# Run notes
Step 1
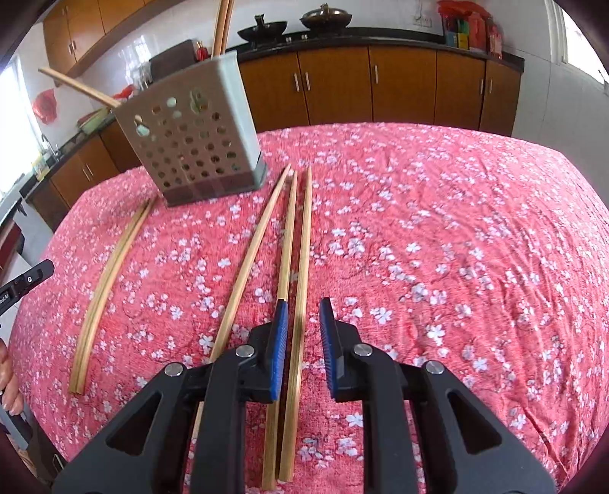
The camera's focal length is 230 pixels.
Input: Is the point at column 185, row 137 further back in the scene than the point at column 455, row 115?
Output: no
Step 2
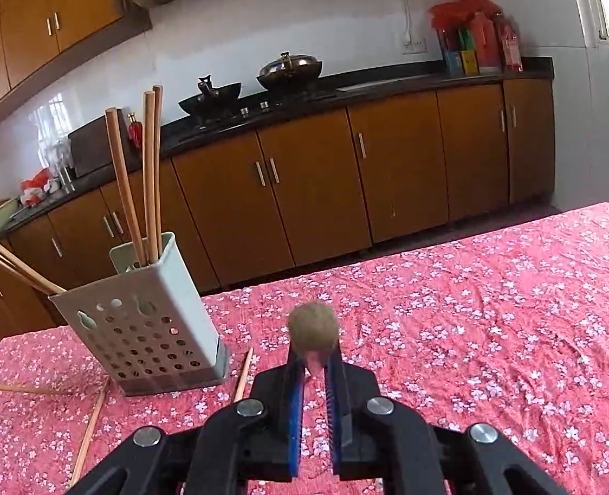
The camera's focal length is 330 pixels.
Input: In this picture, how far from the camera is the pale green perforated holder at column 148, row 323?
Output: approx. 26.5 cm
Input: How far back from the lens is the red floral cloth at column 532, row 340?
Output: approx. 25.0 cm
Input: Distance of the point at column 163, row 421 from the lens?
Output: approx. 26.9 cm
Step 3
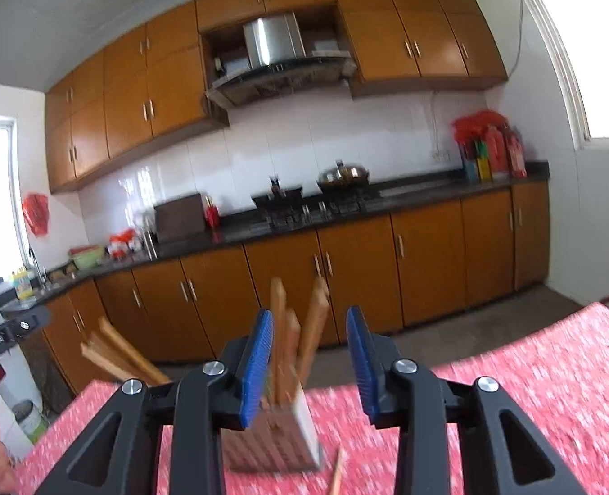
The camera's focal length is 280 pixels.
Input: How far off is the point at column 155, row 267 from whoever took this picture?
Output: approx. 144.1 cm
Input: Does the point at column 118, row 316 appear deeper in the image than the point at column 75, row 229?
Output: no
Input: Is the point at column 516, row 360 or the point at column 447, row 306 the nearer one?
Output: the point at column 516, row 360
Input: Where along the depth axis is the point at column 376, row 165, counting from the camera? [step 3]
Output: approx. 183.0 cm
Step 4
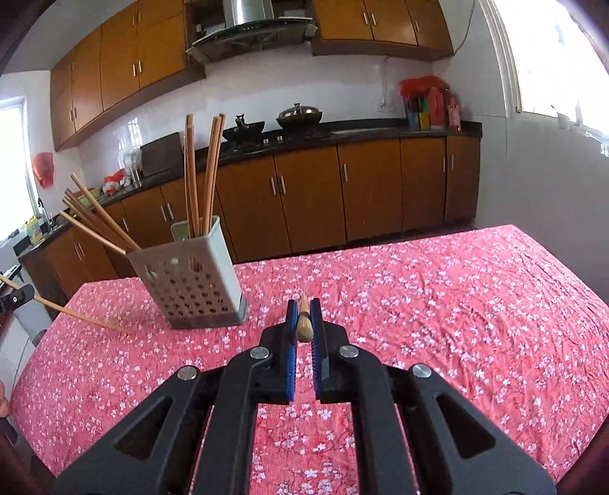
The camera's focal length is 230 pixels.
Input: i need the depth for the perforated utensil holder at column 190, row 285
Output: approx. 27.5 cm
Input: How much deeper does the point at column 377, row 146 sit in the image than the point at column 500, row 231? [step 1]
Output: approx. 11.2 cm
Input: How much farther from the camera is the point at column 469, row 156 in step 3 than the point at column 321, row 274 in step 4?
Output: 125.6 cm
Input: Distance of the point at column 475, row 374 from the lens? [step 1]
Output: approx. 9.6 cm
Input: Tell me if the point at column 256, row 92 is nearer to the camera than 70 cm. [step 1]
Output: no
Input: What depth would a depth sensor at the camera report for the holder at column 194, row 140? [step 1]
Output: approx. 19.0 cm
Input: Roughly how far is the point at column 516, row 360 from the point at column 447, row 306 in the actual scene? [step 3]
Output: approx. 122.3 cm
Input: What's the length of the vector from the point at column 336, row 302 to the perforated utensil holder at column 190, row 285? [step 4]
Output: approx. 20.2 cm
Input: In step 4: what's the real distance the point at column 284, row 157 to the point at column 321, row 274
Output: approx. 107.2 cm
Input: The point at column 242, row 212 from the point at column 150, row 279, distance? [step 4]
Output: approx. 121.1 cm
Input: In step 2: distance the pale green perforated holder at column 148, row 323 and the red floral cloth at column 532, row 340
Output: approx. 35.0 cm
